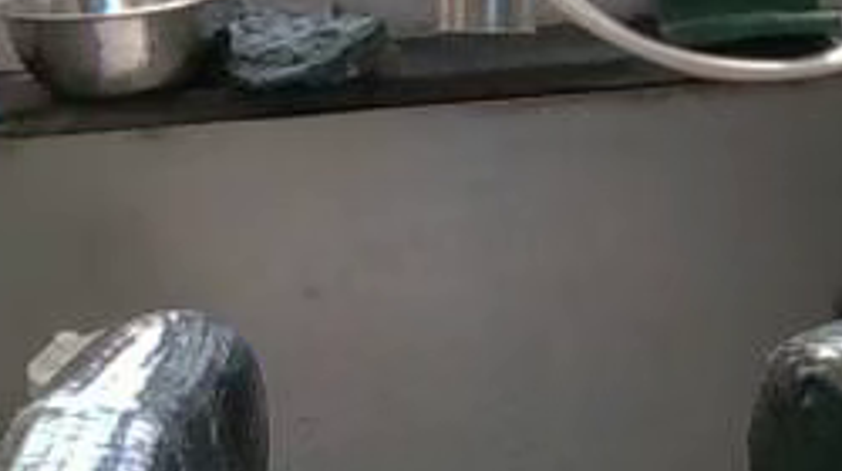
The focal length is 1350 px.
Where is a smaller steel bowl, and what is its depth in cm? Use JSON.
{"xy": [133, 31], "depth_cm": 47.0}
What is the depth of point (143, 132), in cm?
48.4
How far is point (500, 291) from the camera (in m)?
0.52
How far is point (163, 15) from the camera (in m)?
0.47
